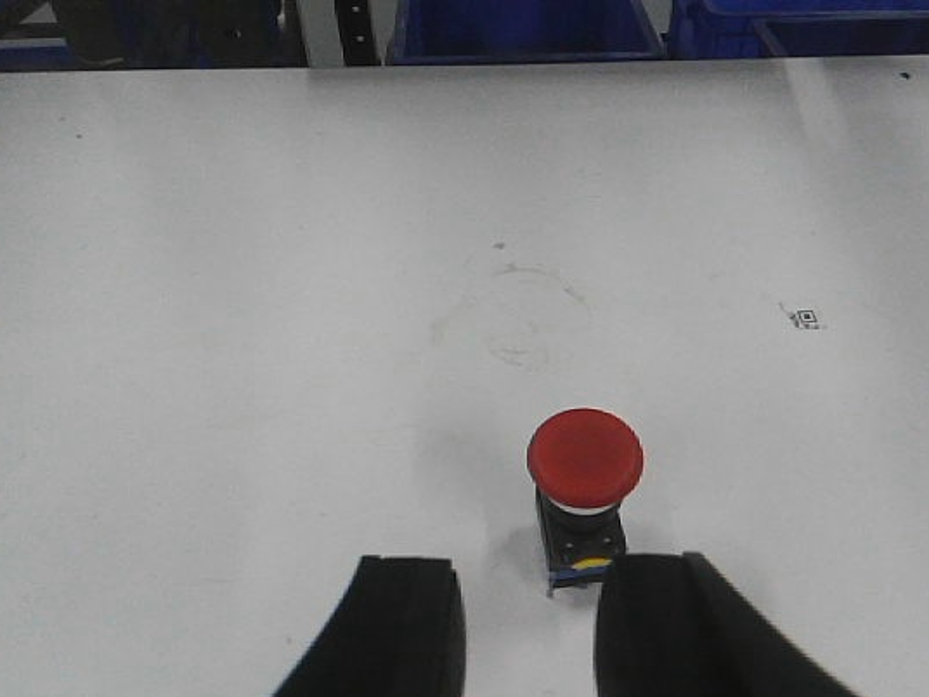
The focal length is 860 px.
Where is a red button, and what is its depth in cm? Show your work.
Position in the image: (584, 451)
Edges: (527, 458), (642, 458)
Apparent span = 642 - 527 = 115 px
Real span ≈ 3.8 cm
Depth = focal length * real span / apparent span = 860 * 3.8 / 115 = 28.4 cm
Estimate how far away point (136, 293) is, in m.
0.42
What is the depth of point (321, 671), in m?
0.09
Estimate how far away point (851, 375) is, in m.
0.40
